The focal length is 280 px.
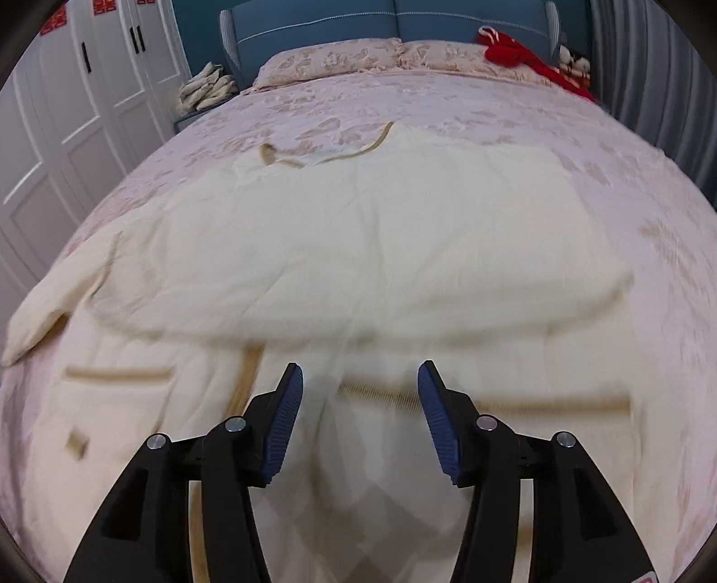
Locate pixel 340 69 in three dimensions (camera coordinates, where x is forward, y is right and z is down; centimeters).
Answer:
(91.6, -7.8, -93.7)

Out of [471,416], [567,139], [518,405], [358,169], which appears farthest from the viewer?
[567,139]

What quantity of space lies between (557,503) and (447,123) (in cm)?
49.5

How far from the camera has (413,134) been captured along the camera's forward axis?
11.14 inches

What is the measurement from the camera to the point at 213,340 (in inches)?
6.04

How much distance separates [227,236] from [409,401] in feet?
0.630

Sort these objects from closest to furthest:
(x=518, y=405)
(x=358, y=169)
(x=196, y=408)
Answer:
(x=518, y=405)
(x=196, y=408)
(x=358, y=169)

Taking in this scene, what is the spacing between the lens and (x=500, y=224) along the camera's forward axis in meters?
0.168

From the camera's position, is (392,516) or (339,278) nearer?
(392,516)

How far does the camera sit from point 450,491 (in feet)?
0.276

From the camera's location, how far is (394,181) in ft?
0.741

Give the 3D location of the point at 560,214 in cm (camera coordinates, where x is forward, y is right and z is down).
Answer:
(16.2, 14.8, -5.8)

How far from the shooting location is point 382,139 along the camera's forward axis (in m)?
0.296

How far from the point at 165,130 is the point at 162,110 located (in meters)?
0.144

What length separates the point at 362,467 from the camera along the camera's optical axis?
0.097 m

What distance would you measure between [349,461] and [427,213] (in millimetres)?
162

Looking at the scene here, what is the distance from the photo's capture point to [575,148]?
34.6cm

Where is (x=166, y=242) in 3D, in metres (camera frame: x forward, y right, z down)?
(0.226, -0.187, -0.049)

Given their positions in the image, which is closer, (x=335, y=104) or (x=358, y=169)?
(x=358, y=169)

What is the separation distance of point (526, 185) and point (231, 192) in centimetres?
28.5

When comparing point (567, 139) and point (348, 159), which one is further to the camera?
point (567, 139)

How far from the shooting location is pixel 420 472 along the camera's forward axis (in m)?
0.092
